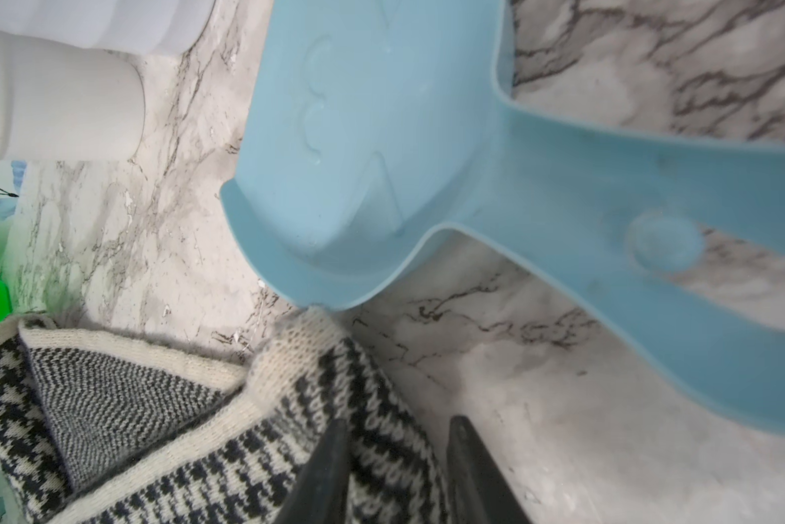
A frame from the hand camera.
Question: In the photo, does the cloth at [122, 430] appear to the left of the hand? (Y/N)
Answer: Y.

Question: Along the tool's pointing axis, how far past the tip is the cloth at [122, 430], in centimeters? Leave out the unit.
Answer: 10.7

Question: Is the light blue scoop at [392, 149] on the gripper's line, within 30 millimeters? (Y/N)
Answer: N.

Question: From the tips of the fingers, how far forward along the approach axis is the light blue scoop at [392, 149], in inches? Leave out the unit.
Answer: 2.6

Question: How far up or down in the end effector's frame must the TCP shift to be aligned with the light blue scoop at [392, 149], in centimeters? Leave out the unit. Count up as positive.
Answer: 6.3

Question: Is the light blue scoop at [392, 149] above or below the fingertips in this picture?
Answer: Above.

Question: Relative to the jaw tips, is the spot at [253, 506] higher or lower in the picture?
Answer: Lower.

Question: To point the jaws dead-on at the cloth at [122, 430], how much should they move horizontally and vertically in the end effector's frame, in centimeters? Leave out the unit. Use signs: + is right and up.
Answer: [-20.6, -14.2]

